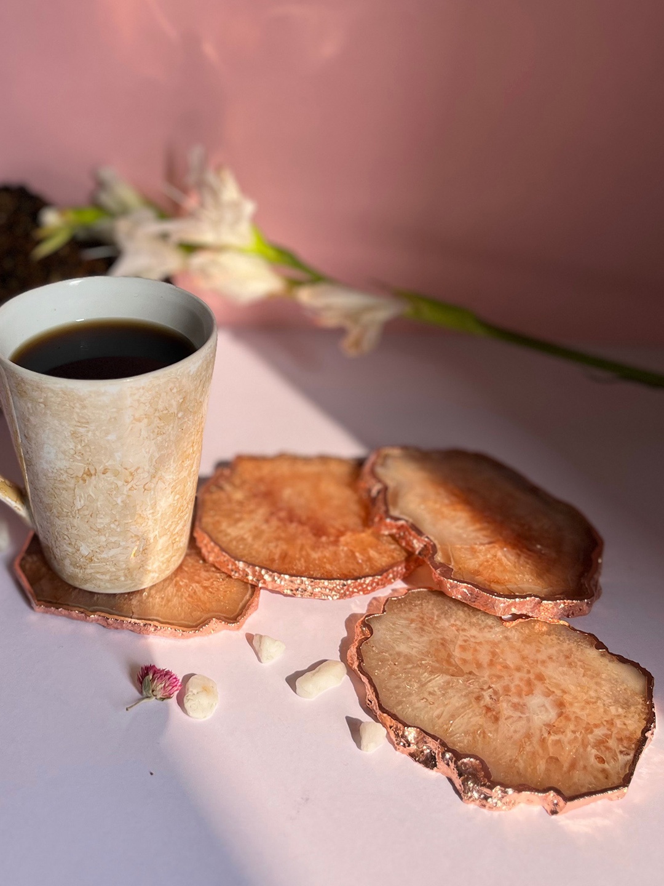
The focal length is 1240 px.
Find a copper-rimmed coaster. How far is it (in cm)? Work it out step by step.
Position in the image: (147, 606)
Edges: (21, 585), (255, 608)
Apparent size = √((255 − 21)² + (608 − 585)²) = 235 px
Physical size ≈ 9.3 cm
Depth = focal length × physical size / apparent size = 1240 × 9.3 / 235 = 49.1 cm
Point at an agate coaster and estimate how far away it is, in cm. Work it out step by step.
Position in the image: (505, 701)
Edges: (350, 645), (640, 754)
Apparent size = √((640 − 350)² + (754 − 645)²) = 310 px
Physical size ≈ 11.3 cm
Depth = focal length × physical size / apparent size = 1240 × 11.3 / 310 = 45.2 cm
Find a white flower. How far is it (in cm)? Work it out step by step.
Position in the image: (350, 313)
Edges: (295, 293), (383, 324)
Apparent size = √((383 − 295)² + (324 − 293)²) = 93 px
Physical size ≈ 4.7 cm
Depth = focal length × physical size / apparent size = 1240 × 4.7 / 93 = 62.7 cm
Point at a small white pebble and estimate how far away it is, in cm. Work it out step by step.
Position in the image: (320, 678)
Edges: (296, 691), (345, 666)
Apparent size = √((345 − 296)² + (691 − 666)²) = 55 px
Physical size ≈ 2.1 cm
Depth = focal length × physical size / apparent size = 1240 × 2.1 / 55 = 47.3 cm
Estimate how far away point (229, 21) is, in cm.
61.4
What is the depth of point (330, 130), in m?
0.647
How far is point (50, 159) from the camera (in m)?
0.652
